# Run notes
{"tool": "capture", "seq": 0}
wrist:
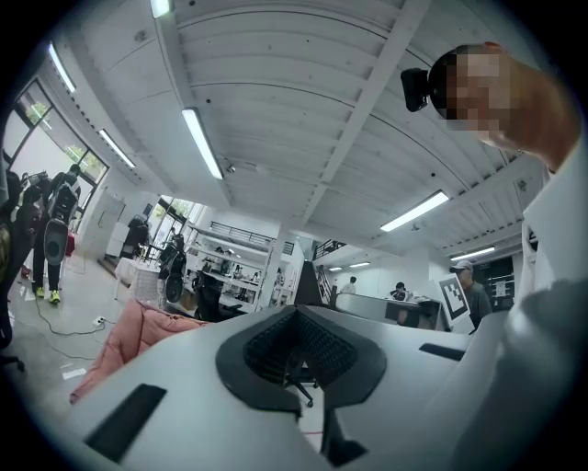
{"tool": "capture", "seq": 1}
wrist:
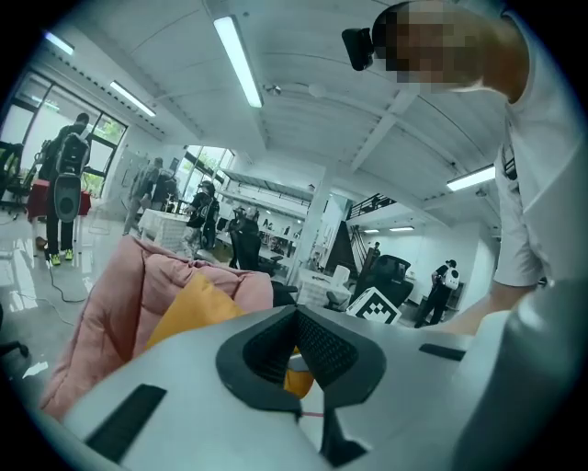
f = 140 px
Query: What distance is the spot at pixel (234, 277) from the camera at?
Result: About 0.52 m
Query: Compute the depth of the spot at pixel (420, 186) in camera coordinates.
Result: About 2.18 m
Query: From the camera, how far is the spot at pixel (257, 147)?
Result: About 2.81 m
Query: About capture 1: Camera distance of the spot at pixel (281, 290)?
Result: About 1.10 m
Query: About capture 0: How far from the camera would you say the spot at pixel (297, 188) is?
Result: About 2.42 m
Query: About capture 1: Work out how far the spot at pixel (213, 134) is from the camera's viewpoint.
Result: About 2.75 m
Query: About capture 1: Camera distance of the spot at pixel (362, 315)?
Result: About 0.19 m
